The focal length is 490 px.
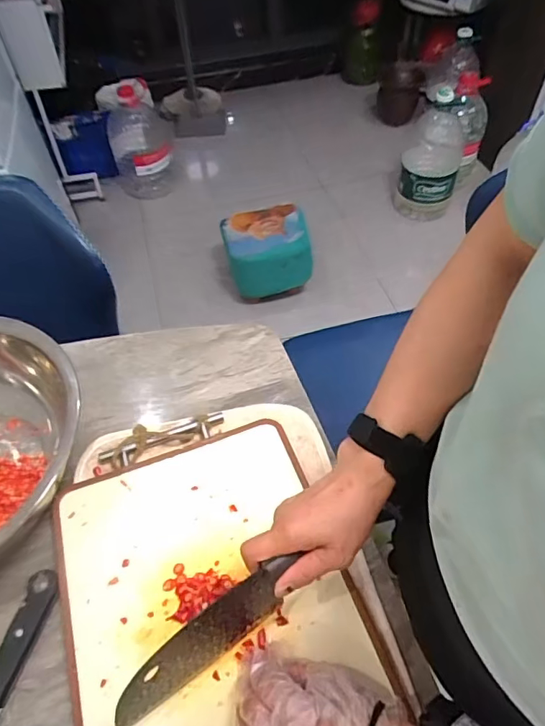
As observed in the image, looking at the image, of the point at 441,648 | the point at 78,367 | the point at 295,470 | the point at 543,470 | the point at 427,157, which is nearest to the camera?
the point at 543,470

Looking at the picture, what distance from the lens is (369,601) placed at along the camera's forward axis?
46.2cm

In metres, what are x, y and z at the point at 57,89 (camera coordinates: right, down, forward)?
(-0.665, -0.845, 1.518)

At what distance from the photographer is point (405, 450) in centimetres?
38.0

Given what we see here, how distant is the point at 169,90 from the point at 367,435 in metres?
2.151

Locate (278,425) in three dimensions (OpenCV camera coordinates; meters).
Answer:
(0.007, 0.073, 0.572)

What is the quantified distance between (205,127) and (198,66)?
0.290 m

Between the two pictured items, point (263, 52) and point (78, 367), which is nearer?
point (78, 367)

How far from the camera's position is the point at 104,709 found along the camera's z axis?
41.2cm

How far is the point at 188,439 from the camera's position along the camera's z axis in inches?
22.74

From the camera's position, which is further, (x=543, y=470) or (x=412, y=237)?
(x=412, y=237)

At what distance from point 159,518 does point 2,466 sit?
20.4 cm

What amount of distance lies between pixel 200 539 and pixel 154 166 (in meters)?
1.571

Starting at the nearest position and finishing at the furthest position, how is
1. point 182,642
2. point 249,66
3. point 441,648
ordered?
1. point 182,642
2. point 441,648
3. point 249,66

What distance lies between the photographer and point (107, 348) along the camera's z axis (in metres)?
0.671

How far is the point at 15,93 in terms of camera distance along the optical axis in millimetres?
1461

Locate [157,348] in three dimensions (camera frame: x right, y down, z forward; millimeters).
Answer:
(-157, -20, 669)

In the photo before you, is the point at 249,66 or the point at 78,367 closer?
the point at 78,367

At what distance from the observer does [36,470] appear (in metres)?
0.565

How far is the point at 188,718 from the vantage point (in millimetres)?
407

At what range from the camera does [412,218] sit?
181.0 centimetres

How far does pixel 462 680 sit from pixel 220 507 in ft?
0.854

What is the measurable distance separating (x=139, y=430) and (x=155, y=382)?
94mm
